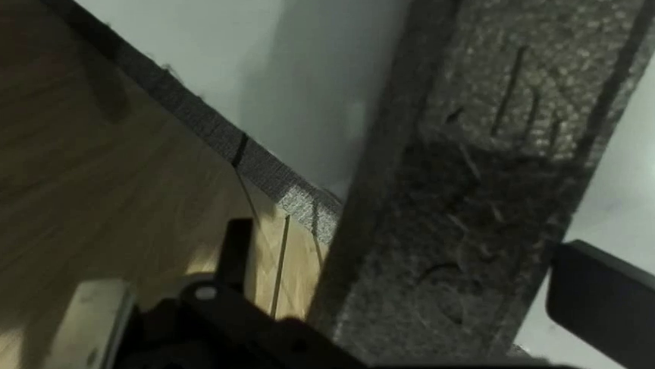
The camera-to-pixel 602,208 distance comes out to 7 in.
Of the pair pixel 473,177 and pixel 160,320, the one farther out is pixel 473,177.
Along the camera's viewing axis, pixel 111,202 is 27 in out.
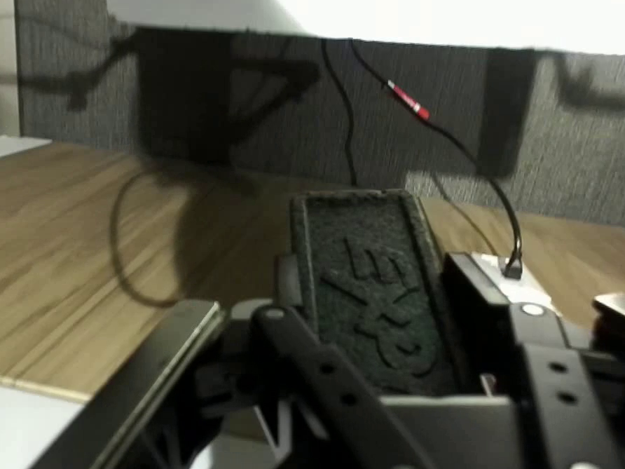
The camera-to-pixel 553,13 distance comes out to 11 in.
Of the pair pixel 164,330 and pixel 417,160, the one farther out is pixel 417,160.
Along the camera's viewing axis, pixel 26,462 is 15 in out.
